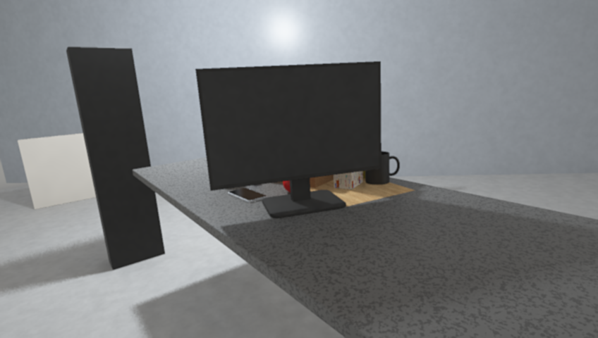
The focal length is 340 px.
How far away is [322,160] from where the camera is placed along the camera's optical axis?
97.9 centimetres

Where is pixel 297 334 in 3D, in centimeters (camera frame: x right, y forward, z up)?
(-0.7, 138.3, -67.5)

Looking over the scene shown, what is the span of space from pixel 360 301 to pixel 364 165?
0.547m

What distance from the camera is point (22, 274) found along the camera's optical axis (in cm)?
202.2

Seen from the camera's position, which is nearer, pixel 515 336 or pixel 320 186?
pixel 515 336

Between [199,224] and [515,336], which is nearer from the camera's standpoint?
[515,336]

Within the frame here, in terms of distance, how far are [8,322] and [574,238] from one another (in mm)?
2185

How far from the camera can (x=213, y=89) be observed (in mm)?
859

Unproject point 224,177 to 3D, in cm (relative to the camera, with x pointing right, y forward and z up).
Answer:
(-20.0, 91.2, -2.4)

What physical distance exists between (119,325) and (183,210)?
0.847 meters

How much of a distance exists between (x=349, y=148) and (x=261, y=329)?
903 mm

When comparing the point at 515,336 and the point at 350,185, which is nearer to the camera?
the point at 515,336

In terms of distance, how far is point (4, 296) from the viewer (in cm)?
179.2

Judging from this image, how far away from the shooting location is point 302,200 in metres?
0.998

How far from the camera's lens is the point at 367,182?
116.3cm

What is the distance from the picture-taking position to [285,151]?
943 millimetres

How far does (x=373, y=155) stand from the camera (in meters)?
1.020
